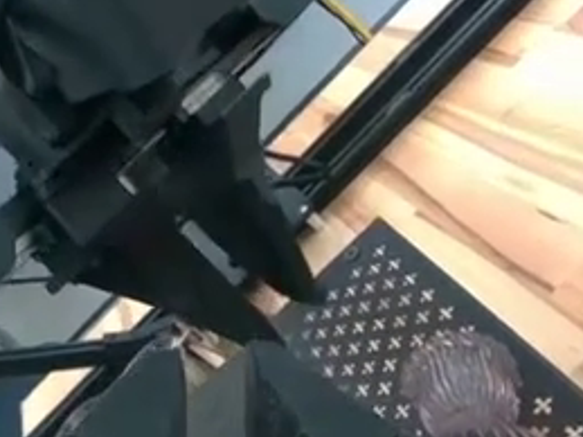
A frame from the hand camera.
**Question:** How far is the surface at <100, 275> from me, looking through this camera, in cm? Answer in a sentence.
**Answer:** Looking through the camera, the surface at <100, 275> is about 23.4 cm away.

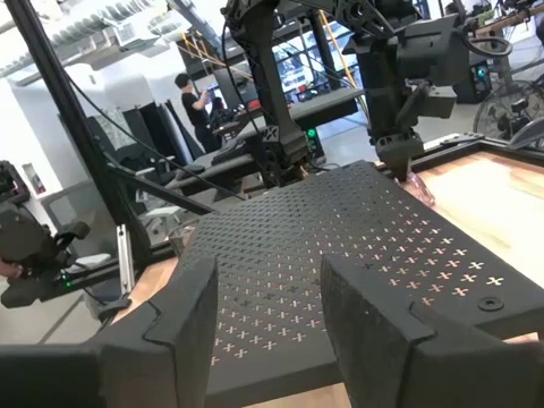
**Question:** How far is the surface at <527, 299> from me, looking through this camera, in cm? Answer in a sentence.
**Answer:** Looking through the camera, the surface at <527, 299> is about 16.8 cm away.

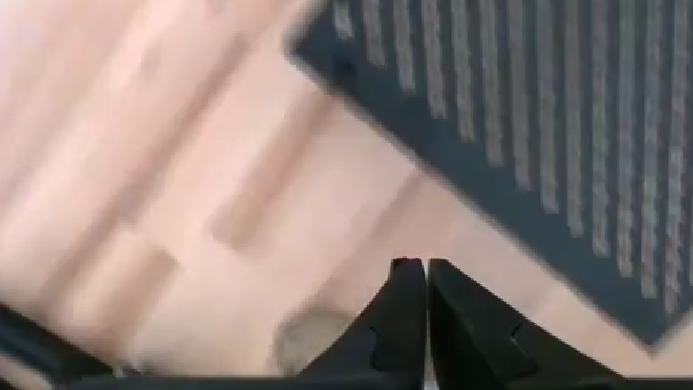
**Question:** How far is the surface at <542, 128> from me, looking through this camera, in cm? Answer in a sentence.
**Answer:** Looking through the camera, the surface at <542, 128> is about 19.4 cm away.

